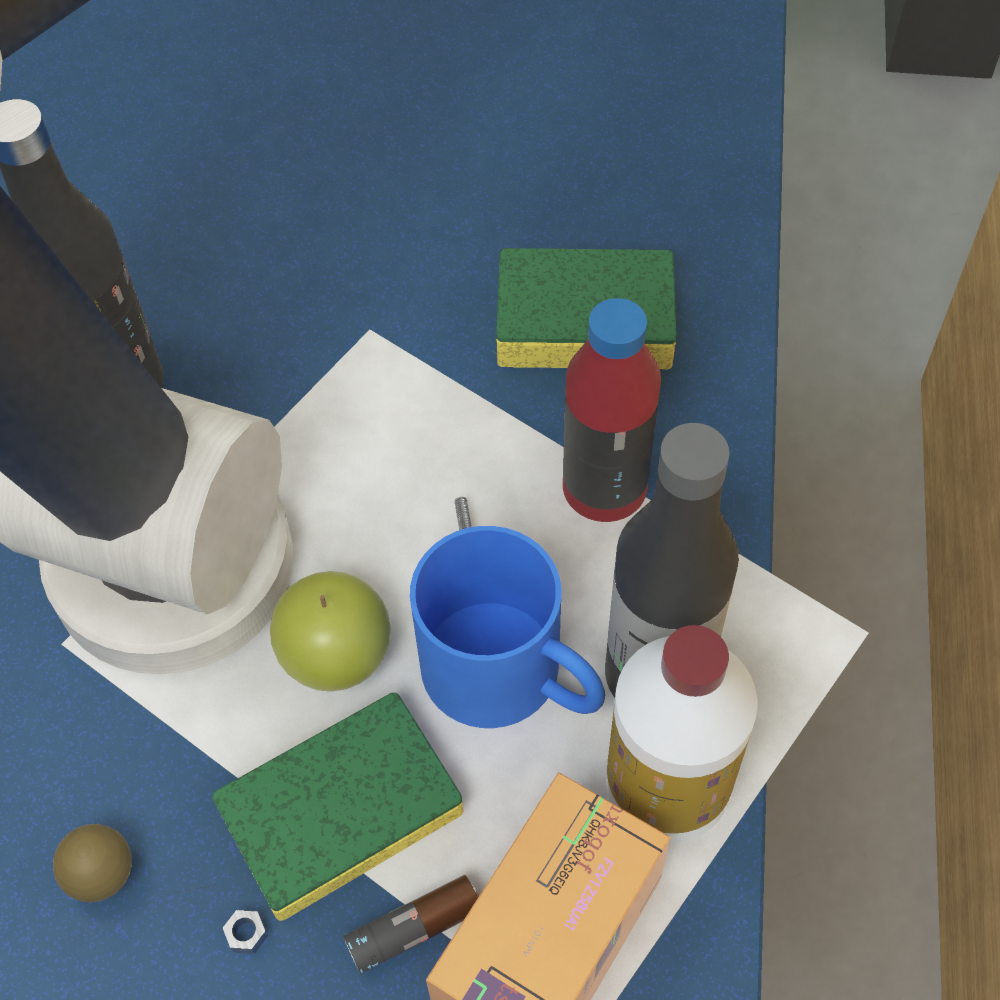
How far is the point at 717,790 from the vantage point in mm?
758

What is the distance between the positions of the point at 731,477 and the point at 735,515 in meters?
0.027

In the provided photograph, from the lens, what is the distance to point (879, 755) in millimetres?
1706

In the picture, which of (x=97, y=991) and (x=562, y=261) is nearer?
(x=97, y=991)

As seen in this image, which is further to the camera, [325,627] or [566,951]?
[325,627]

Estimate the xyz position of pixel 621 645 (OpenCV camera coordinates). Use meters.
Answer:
(0.064, 0.076, 0.796)

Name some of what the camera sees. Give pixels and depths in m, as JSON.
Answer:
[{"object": "sponge", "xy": [338, 805], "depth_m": 0.801}, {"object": "bottle", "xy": [674, 550], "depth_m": 0.708}]

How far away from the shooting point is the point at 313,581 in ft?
2.733

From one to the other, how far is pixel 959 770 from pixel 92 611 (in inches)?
40.87

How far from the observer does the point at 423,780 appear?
2.649 ft

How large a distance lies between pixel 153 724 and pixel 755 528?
0.370m

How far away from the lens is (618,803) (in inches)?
31.75

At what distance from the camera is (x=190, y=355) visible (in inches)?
38.80

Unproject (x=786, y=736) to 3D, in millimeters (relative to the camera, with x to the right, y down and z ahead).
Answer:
(159, 131, 843)

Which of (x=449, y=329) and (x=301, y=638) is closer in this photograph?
(x=301, y=638)

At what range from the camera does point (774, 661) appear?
866 mm

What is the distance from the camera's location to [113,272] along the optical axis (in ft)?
2.838

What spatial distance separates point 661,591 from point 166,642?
28.8cm
